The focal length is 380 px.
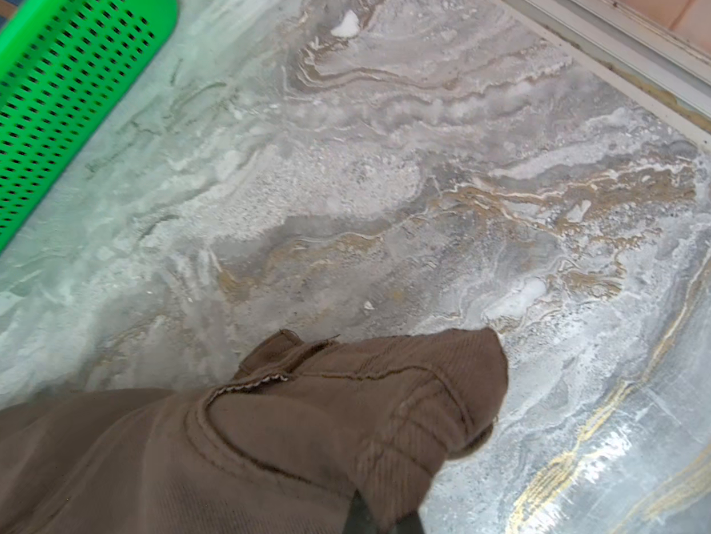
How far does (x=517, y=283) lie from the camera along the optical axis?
232 mm

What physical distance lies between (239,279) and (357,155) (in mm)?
119

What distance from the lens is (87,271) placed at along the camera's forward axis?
12.77 inches

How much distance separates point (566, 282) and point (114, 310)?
328 mm

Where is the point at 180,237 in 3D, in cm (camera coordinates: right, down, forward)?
(-13.3, -2.0, 30.4)

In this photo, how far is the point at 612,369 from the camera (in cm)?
21.1

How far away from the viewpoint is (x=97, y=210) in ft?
1.083

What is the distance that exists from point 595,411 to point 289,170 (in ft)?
0.811

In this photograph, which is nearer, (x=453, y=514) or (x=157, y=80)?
(x=453, y=514)

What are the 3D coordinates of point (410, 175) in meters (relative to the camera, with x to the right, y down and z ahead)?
(0.037, -0.057, 0.261)

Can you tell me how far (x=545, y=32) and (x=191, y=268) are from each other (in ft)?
0.952

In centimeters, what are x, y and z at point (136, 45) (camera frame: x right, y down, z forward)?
(-16.5, -15.7, 30.9)

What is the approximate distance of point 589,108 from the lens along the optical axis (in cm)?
23.6

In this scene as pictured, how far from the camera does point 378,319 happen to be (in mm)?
252

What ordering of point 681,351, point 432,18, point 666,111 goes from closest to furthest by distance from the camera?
point 681,351 → point 666,111 → point 432,18

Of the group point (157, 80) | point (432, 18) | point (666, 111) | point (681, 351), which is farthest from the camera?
point (157, 80)

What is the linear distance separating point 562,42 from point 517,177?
88mm

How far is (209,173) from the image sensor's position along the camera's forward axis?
1.002ft

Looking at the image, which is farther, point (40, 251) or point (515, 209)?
point (40, 251)

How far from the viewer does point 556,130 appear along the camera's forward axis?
9.43 inches

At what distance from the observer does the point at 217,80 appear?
12.42 inches

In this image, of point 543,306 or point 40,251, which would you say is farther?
point 40,251

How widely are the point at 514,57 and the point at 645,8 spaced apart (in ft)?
0.386
